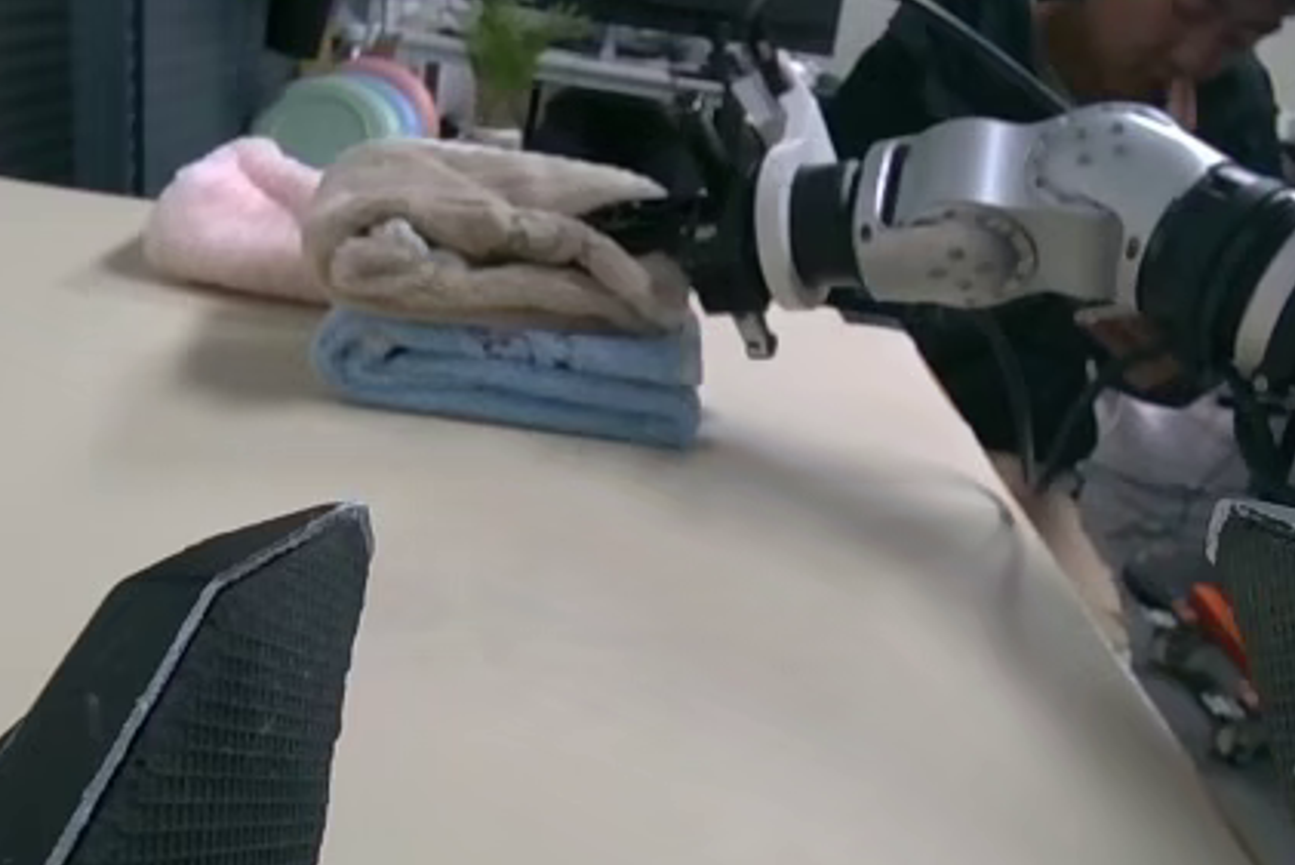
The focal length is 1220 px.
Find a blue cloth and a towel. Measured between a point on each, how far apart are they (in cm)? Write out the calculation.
Blue cloth: at (595, 386), depth ≈ 47.6 cm
Towel: at (422, 232), depth ≈ 46.4 cm
Gap in the image plane ≈ 8.8 cm
Depth gap = 47.6 - 46.4 = 1.2 cm
Distance = √(gap in the image plane² + depth gap²) = √(8.8² + 1.2²) = 8.9 cm
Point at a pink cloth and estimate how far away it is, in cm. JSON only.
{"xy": [226, 217], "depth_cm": 58.1}
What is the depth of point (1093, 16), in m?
1.041
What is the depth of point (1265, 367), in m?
0.364
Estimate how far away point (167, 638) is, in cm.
7.0
